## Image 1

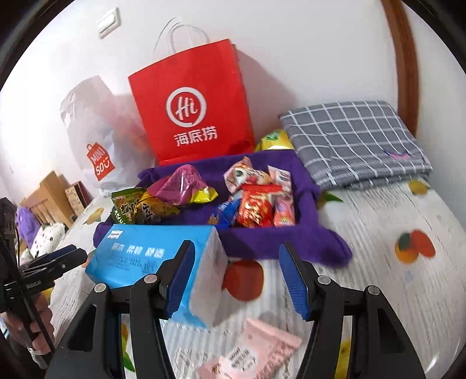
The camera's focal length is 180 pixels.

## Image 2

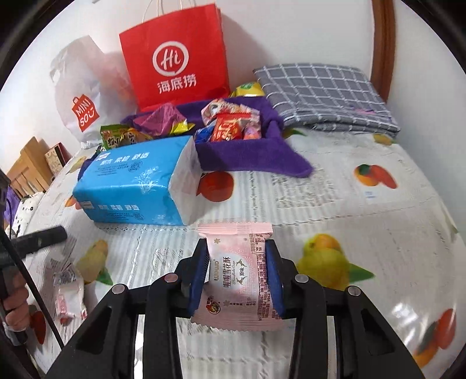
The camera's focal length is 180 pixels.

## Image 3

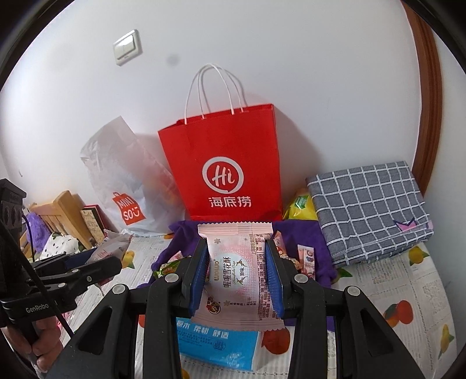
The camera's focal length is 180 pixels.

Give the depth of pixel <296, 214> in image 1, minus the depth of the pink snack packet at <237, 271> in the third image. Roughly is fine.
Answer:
0.12 m
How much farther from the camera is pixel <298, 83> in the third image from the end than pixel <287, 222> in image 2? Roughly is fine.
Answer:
0.18 m
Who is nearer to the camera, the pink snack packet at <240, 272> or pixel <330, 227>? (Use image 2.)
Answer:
the pink snack packet at <240, 272>
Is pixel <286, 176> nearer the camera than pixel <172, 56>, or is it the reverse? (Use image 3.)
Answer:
pixel <172, 56>
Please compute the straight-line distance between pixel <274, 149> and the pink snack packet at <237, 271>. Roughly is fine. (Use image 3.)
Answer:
0.26 m
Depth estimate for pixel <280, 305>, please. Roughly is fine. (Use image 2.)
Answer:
0.07 m
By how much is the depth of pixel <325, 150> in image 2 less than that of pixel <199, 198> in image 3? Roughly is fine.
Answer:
0.15 m
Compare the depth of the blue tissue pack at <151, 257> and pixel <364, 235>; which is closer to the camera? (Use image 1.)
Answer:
the blue tissue pack at <151, 257>
